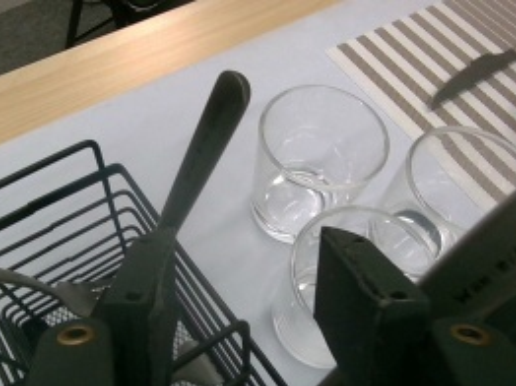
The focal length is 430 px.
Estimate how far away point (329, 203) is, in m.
0.24
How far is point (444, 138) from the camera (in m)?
0.25
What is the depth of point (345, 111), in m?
0.26
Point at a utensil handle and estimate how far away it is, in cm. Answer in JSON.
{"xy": [229, 101], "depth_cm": 11.8}
